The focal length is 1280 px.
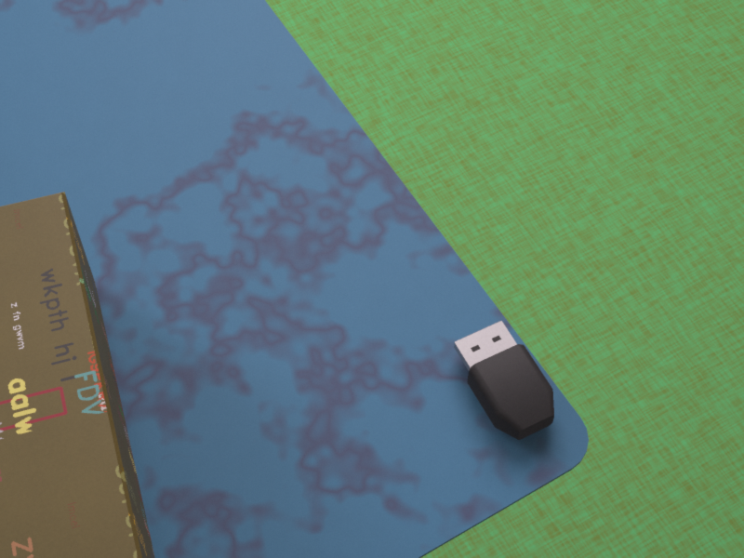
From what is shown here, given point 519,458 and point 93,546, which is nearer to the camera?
point 93,546

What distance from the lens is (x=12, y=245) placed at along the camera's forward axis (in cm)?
30.1

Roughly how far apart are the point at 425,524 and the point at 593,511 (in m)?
0.83

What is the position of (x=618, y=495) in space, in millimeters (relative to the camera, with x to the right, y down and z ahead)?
(215, 188, 1117)

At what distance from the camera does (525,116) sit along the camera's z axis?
134.0cm

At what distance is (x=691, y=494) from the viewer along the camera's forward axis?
1.12 meters

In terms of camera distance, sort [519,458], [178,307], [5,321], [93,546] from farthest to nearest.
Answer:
1. [178,307]
2. [519,458]
3. [5,321]
4. [93,546]

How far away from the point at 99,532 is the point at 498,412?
0.341ft

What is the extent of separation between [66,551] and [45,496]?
13 millimetres

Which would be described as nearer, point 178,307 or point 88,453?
point 88,453

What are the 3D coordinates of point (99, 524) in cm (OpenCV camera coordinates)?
(-5.6, 5.0, 26.4)

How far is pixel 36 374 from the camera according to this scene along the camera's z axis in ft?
0.93

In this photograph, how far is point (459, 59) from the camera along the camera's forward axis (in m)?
1.38

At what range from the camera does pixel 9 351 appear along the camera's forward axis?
0.938 ft

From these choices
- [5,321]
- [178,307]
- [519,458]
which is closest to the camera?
[5,321]

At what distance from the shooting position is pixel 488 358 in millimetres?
324

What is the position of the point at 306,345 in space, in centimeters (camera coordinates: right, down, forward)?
(-1.7, 1.7, 33.7)

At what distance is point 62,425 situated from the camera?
0.28 meters

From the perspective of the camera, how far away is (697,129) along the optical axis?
133.2 cm

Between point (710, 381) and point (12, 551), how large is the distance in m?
0.99

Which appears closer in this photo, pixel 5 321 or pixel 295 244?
pixel 5 321
